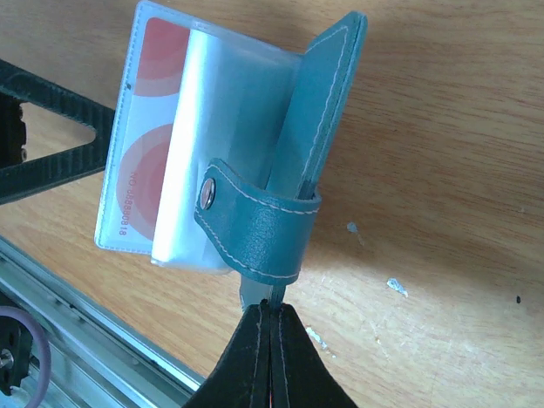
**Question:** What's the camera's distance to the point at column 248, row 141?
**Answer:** Approximately 0.123 metres

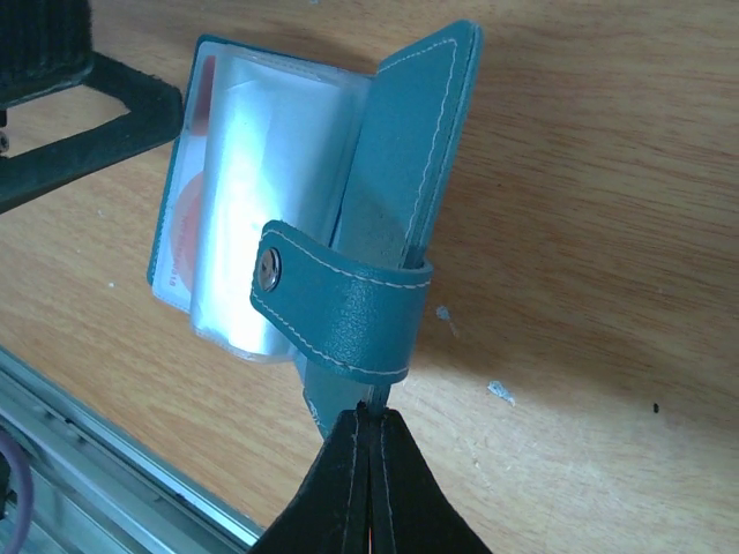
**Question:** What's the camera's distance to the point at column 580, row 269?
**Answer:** Approximately 0.130 metres

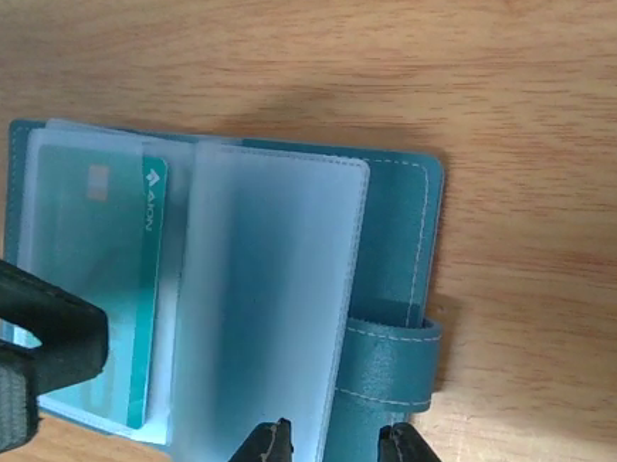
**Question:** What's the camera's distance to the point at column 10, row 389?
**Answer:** Approximately 0.094 metres

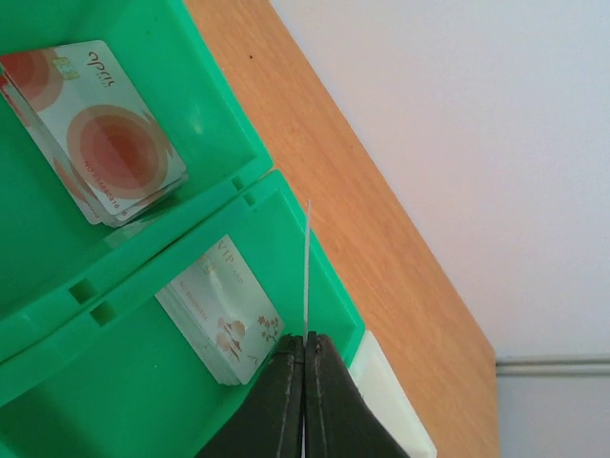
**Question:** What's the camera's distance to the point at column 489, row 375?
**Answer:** Approximately 0.655 metres

